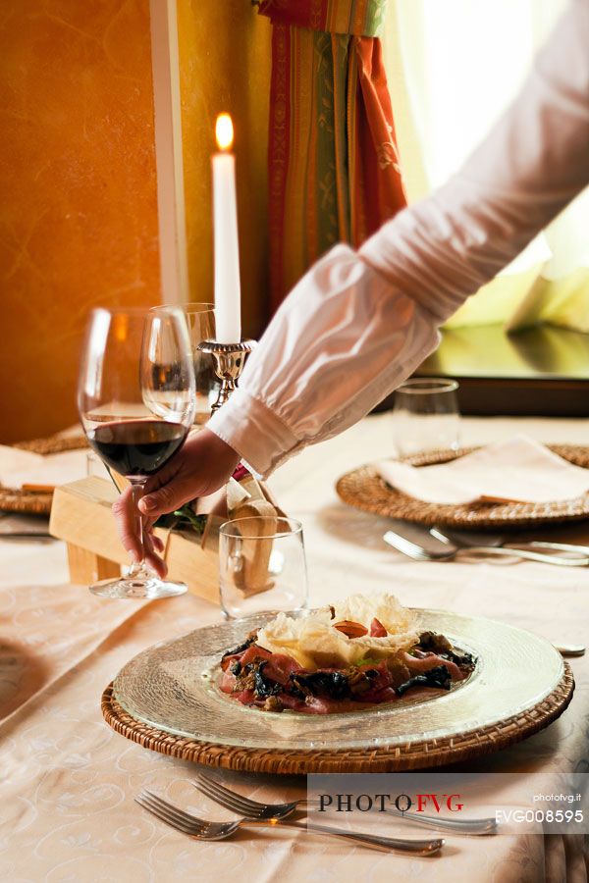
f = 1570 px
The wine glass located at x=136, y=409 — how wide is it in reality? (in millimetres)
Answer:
About 86 millimetres across.
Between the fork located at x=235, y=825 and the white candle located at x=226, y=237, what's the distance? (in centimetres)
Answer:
Roughly 53.8 centimetres in a straight line.
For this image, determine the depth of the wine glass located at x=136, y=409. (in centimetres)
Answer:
I'd estimate 119.2 centimetres.
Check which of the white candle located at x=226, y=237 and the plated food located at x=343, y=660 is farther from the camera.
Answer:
It's the white candle.
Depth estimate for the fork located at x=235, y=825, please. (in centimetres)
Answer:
Roughly 103.5 centimetres.
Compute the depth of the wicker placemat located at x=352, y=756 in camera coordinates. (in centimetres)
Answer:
I'd say 104.7 centimetres.
